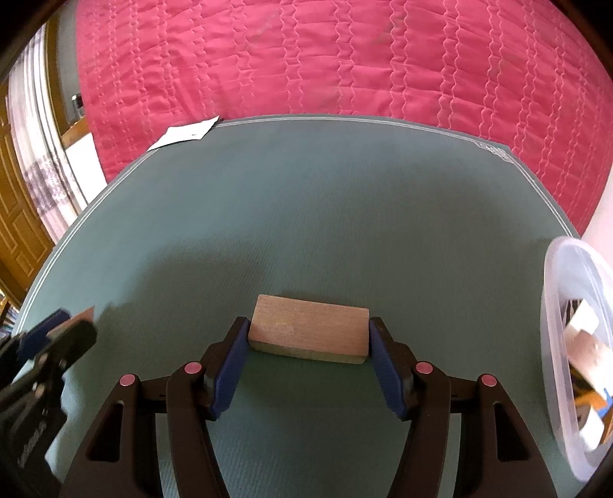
### Which sits further from the lens, the spot at 169,172 or the spot at 481,307? Reply in plain English.
The spot at 169,172, it's more distant.

### How far is it from the spot at 255,209 over to the spot at 254,212 in mm? Reply in plain English.
~5 mm

### Estimate depth: the spot at 274,432. (in mm) Reply in plain English.
Somewhere near 92 mm.

